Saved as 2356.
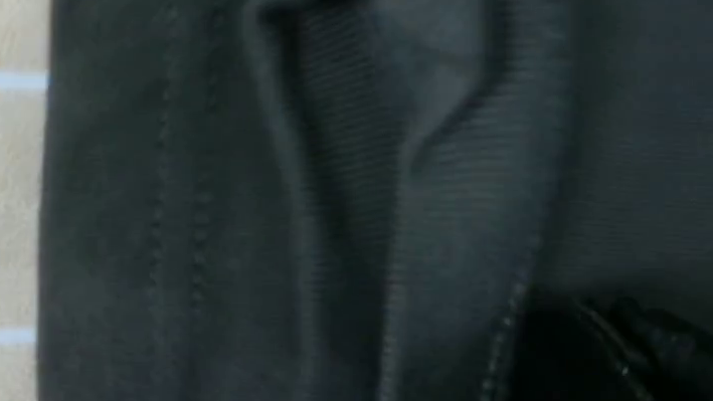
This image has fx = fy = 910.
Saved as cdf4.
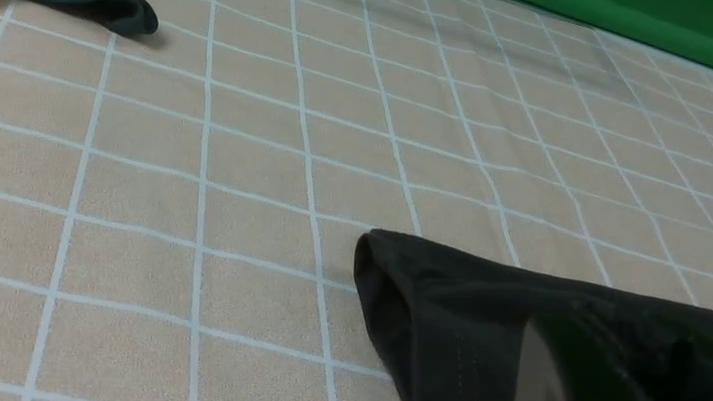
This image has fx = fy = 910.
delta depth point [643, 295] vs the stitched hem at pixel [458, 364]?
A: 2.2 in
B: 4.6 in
B
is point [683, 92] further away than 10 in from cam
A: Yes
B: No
A
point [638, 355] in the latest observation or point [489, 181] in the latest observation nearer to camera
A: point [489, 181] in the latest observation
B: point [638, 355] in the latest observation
B
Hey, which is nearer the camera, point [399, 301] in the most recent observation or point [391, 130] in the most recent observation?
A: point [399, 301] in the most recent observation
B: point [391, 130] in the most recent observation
A
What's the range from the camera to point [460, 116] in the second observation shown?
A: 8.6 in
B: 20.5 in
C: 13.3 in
B
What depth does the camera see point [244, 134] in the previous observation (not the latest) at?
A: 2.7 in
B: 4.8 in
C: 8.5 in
B
